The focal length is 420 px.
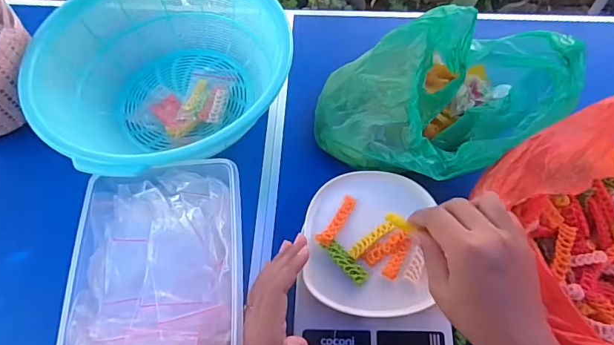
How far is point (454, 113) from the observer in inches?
20.73

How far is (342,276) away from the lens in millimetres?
421

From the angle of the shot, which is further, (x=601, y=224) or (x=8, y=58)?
(x=8, y=58)

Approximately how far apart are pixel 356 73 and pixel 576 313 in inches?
13.59

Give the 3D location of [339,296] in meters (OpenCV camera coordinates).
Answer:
(0.033, 0.123, 0.415)

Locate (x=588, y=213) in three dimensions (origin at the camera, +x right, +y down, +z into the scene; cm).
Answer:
(30.1, 4.4, 42.7)

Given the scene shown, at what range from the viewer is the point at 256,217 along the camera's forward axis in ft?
1.646

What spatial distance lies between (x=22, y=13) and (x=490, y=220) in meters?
0.611

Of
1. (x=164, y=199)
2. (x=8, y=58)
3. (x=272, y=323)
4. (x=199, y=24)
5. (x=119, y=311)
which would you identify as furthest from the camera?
(x=199, y=24)

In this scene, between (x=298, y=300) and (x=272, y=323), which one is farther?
(x=298, y=300)

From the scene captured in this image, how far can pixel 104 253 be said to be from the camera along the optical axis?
1.410 feet

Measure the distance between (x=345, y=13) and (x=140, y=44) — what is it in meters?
0.314

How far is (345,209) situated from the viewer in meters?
0.455

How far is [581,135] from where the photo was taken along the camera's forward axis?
0.358 m

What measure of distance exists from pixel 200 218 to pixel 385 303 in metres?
0.208

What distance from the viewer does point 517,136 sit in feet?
1.440

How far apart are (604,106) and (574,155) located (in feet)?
0.161

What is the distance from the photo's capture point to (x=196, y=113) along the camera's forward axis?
553 mm

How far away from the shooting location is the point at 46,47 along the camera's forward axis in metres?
0.531

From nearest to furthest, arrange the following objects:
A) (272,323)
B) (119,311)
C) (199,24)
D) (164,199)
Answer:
(272,323)
(119,311)
(164,199)
(199,24)

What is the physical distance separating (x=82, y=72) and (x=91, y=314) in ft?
1.090

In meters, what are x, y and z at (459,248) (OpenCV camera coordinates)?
(0.112, 0.056, 0.299)
